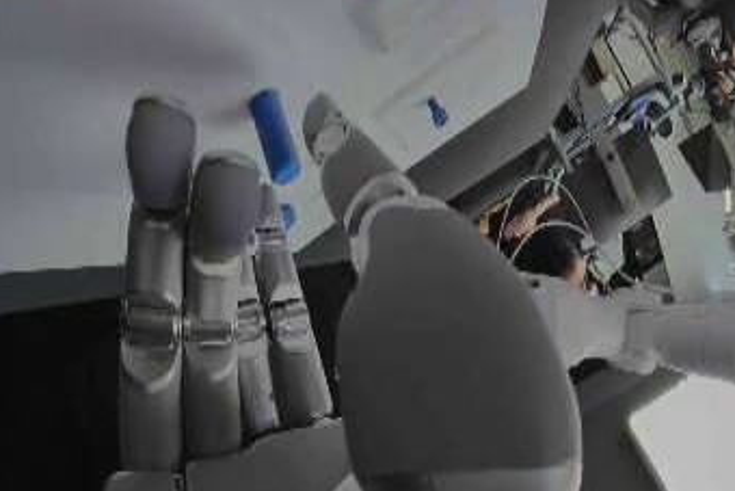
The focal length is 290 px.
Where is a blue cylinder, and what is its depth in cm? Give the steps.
Position in the image: (271, 124)
Edge pixels: (261, 93), (288, 180)
Apparent size = √((288 − 261)² + (180 − 93)²) = 91 px
Real size ≈ 4.0 cm
Depth = focal length × real size / apparent size = 290 × 4.0 / 91 = 12.7 cm
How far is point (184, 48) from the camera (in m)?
0.097
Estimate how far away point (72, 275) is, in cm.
21.6
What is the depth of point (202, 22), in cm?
9.2
